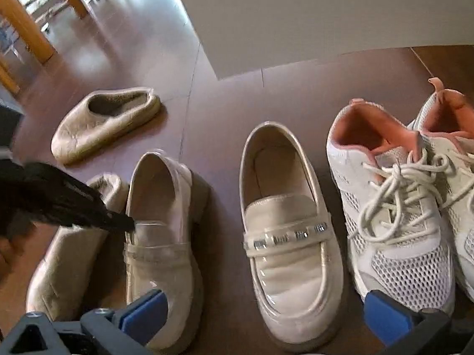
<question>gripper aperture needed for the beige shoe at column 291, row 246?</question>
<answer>8.6 cm</answer>
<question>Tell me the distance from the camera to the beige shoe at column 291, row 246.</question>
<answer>28.3 cm</answer>
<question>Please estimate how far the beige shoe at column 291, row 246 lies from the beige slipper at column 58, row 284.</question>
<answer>31.6 cm</answer>
